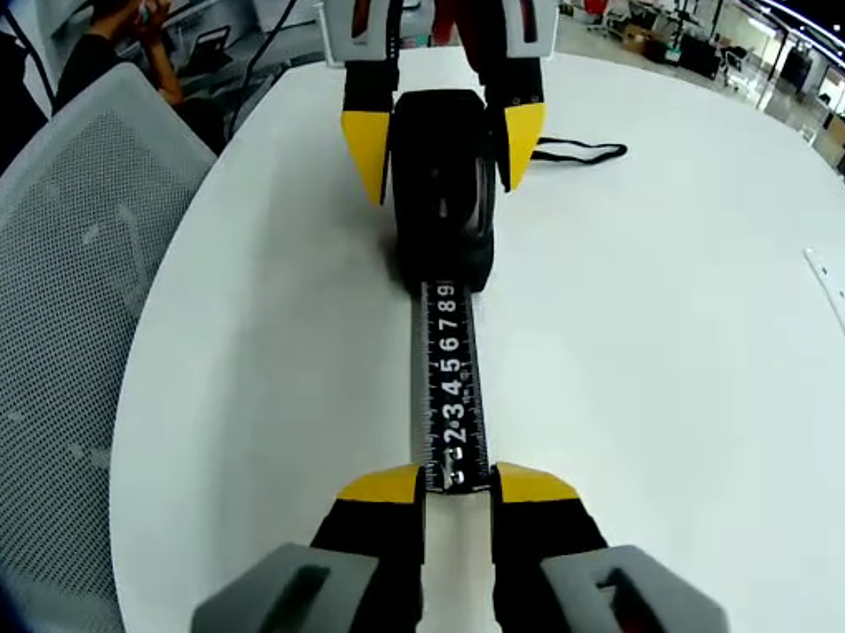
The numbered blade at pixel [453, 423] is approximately 2.2 centimeters in width.
